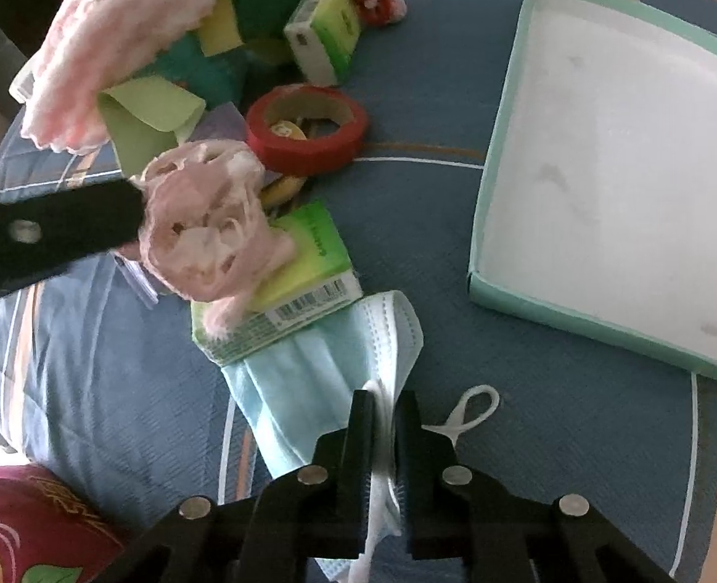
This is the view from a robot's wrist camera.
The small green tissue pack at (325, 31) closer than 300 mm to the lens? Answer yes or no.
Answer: yes
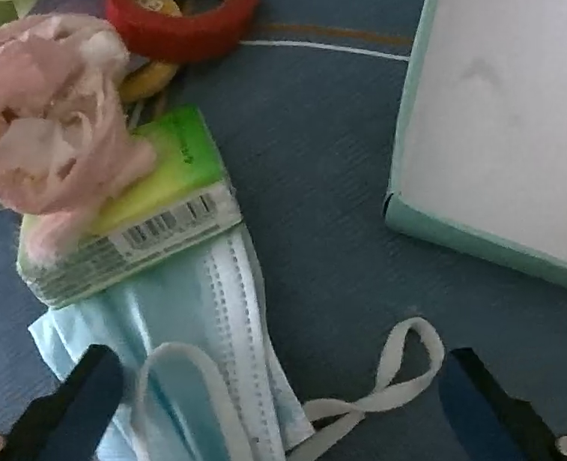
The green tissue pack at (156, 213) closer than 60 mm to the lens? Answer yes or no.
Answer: no
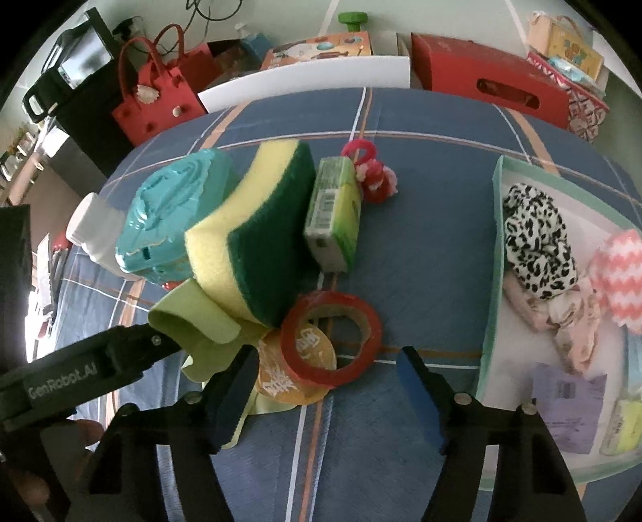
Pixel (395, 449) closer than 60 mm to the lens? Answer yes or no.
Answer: no
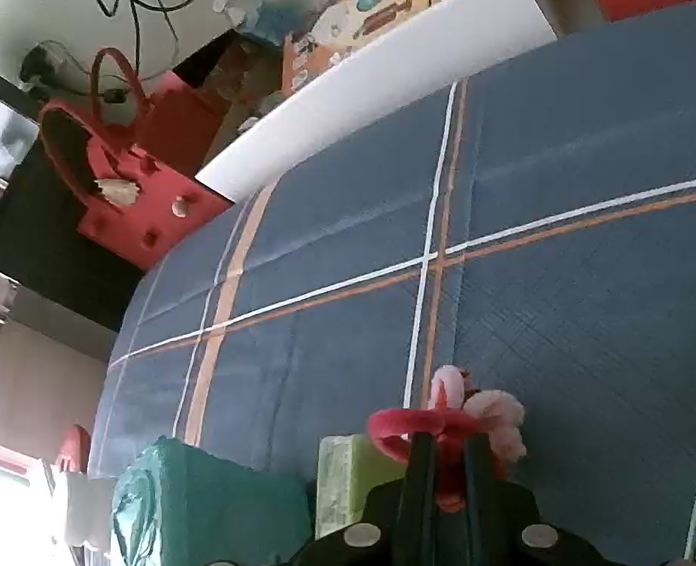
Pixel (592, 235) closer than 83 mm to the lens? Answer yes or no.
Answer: no
